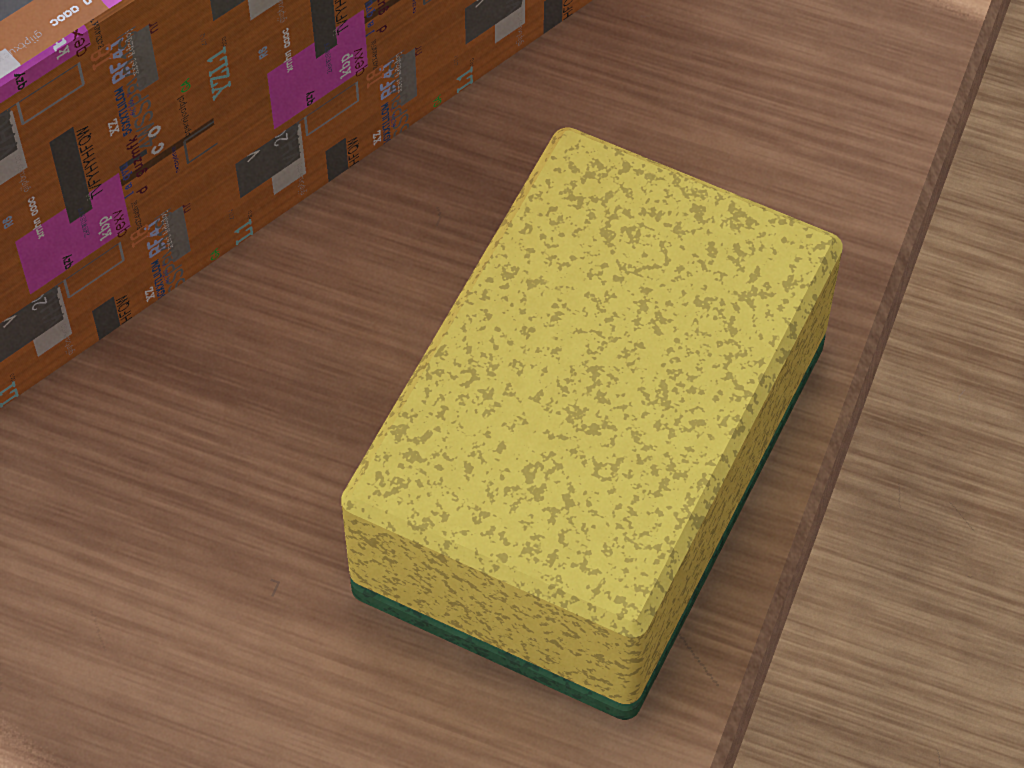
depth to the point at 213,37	19 inches
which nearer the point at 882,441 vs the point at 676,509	the point at 676,509
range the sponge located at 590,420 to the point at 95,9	4 inches
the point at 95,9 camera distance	18 inches
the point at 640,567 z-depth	18 inches
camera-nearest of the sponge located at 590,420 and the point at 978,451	the sponge located at 590,420
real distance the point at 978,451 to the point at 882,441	2 inches
